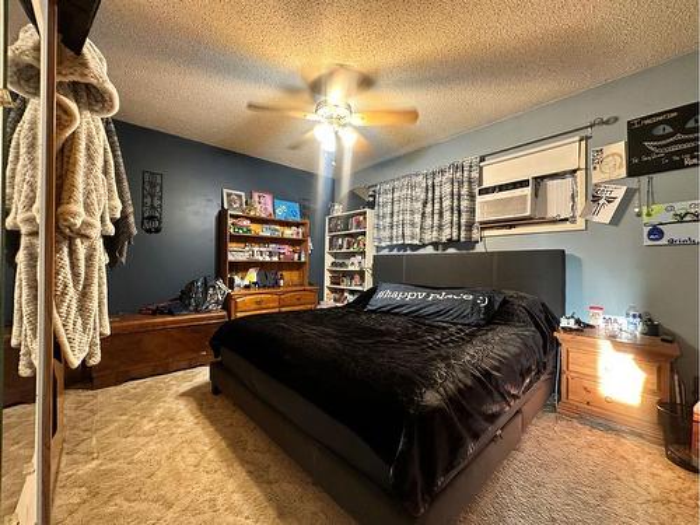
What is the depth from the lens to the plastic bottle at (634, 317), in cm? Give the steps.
Edge pixels: (633, 304), (633, 333)
True span parallel to the image plane: about 20.5 cm
Apparent span = 333 - 304 = 29 px
Focal length: about 300 px
Distance = focal length * true span / apparent span = 300 * 20.5 / 29 = 212.1 cm
